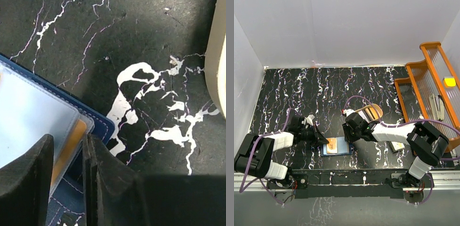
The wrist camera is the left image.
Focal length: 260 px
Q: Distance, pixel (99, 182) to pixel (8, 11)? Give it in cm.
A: My estimate is 11.7 cm.
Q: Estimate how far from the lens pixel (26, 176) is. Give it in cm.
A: It's 8.1 cm away.
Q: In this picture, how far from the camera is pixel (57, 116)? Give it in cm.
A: It's roughly 14.9 cm from the lens.
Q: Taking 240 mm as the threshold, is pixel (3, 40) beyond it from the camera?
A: No.
